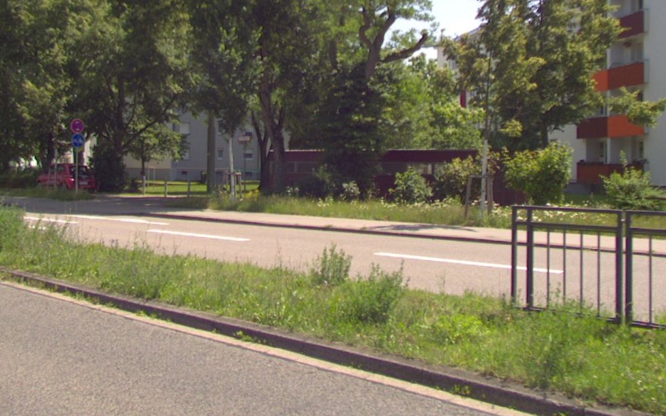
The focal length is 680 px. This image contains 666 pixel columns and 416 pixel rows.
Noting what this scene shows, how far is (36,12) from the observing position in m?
31.9

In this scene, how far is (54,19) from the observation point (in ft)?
105

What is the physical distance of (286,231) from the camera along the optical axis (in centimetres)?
1590

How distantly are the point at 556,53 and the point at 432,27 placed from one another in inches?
199

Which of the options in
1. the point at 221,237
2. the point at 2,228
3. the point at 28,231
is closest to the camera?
the point at 28,231

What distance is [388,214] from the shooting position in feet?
62.0

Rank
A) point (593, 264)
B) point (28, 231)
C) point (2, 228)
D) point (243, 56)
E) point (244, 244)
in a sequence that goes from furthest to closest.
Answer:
point (243, 56)
point (244, 244)
point (593, 264)
point (2, 228)
point (28, 231)

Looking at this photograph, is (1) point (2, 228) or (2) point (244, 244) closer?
(1) point (2, 228)

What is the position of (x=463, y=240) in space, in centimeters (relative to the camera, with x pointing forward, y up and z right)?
(1445, -63, 266)

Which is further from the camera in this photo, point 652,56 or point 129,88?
point 652,56

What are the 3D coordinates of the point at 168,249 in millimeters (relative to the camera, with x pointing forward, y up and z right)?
(10931, -653, -2686)

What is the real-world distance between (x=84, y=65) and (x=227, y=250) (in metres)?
30.1

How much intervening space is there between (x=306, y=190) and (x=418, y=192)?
15.8 feet

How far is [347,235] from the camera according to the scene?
15047mm

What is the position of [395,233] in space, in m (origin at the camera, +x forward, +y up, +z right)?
(15.58, -0.56, 1.36)

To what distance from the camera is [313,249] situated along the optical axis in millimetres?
11923

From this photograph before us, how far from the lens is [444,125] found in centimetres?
7085

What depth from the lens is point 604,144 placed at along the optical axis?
42904 mm

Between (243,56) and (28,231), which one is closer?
(28,231)

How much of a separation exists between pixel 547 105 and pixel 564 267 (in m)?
17.4

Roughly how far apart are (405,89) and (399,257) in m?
16.6

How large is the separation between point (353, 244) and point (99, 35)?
22089mm

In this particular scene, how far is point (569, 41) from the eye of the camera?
27.2 m
